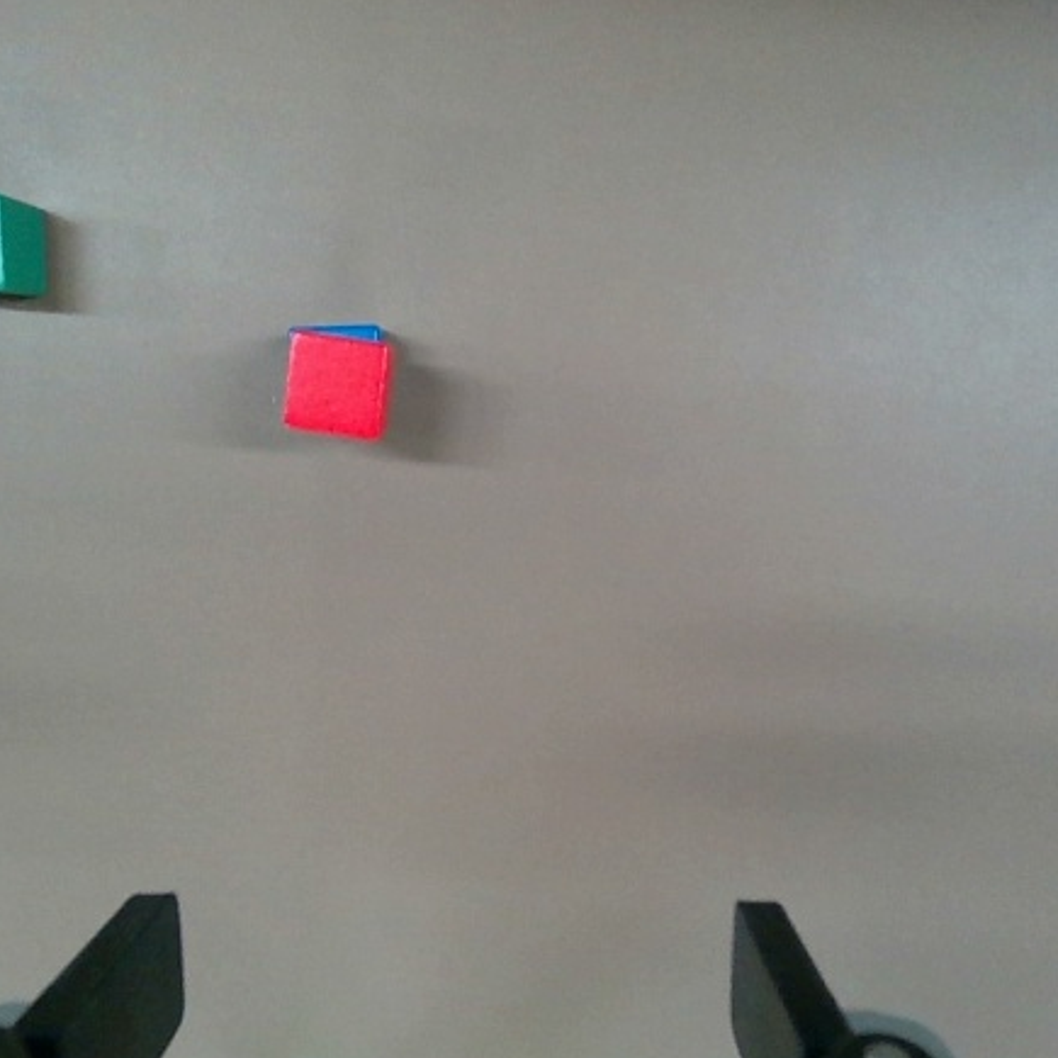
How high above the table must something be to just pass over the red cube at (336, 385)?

It reaches 90 mm.

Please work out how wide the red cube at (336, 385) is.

Something like 53 mm.

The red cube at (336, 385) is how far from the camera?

485 mm from the camera.

